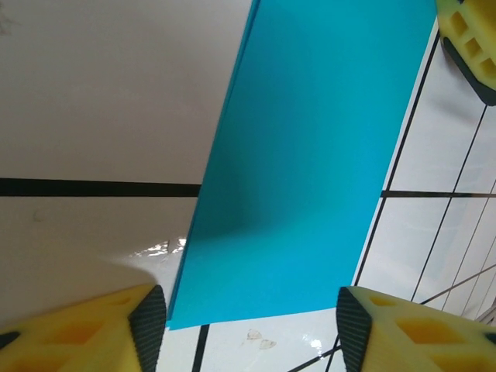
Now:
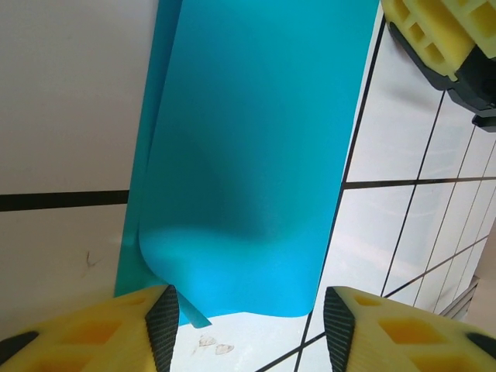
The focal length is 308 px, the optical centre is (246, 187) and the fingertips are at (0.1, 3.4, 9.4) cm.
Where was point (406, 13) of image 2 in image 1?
[463, 28]
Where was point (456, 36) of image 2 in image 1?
out of view
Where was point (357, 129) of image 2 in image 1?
[404, 140]
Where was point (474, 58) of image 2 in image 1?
out of view
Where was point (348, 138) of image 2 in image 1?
[393, 148]
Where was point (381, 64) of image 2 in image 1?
[431, 78]
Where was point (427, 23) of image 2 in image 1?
[486, 38]
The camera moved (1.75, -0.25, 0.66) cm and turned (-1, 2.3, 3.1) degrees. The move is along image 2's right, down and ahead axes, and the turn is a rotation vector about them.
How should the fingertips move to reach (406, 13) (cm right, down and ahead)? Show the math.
Match in image 1: (463, 28)
Lens distortion: small
With the camera's turn undone = (463, 28) rotated by (1, -2.3, -3.1) degrees = (438, 14)
Shift in x = 438 − 406 = 32 px
Pixels from centre = 438 − 246 = 192 px
Depth = (focal length × move right − pixels from centre × move ahead) ÷ shift = (308 × 1.75 − 192 × 0.66) ÷ 32 = (539 − 126.72) ÷ 32 = 412.28 ÷ 32 = 12.9 cm
Right of the camera = (x − centre x) × depth ÷ focal length = (406 − 246) × 12.9 ÷ 308 = 6.7 cm
Down from the camera = (y − centre y) × depth ÷ focal length = (13 − 187) × 12.9 ÷ 308 = -7.3 cm
From the fingertips = (right, down, depth) − fingertips = (6.7, -7.3, 12.9) − (0.1, 3.4, 9.4) = (6.6, -10.7, 3.5) cm
Would the fingertips close on that exact spot? no
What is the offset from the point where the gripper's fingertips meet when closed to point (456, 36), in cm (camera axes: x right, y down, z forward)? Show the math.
Match in image 1: out of view, so can't triangulate
Depth by eye ≈ 11.8 cm
Right of the camera ≈ 8.2 cm
Down from the camera ≈ -5.9 cm
From the fingertips = (right, down, depth) − fingertips = (8.2, -5.9, 11.8) − (0.1, 3.4, 9.4) = (8.1, -9.3, 2.4) cm
Would the fingertips close on that exact spot? no
